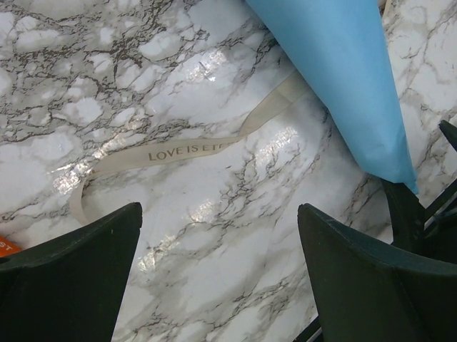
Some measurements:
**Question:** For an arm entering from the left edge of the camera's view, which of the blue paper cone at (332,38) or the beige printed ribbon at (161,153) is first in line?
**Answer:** The beige printed ribbon

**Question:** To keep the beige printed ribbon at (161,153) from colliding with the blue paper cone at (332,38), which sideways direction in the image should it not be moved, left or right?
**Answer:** Right

